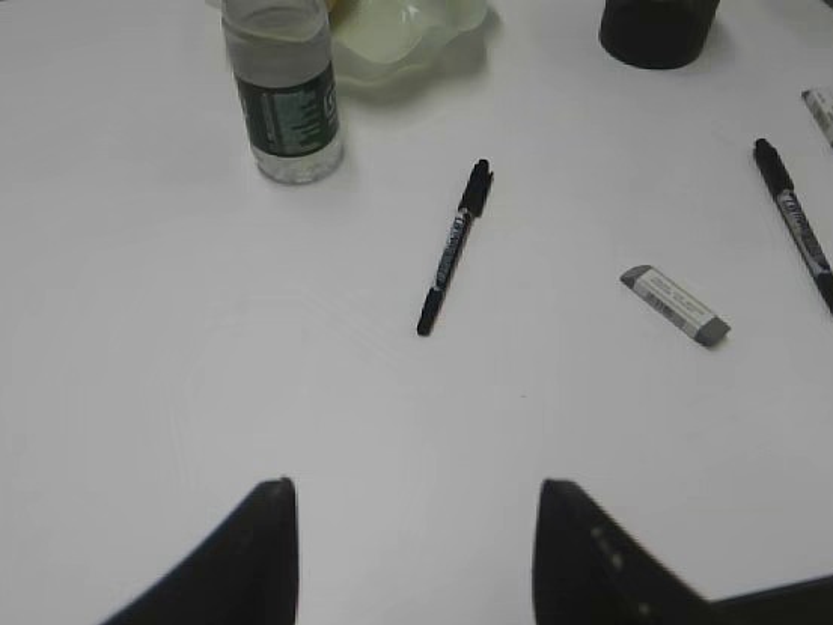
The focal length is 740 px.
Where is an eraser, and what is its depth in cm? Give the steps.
Location: (675, 304)
Endpoints: (632, 268), (722, 341)
Size in the image = √((722 − 632)² + (341 − 268)²) = 116 px
True size ≈ 6.4 cm
Distance = focal length × true size ÷ size in the image = 740 × 6.4 ÷ 116 = 40.8 cm
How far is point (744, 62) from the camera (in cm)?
55.3
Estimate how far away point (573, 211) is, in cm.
47.1
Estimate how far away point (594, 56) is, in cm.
56.1
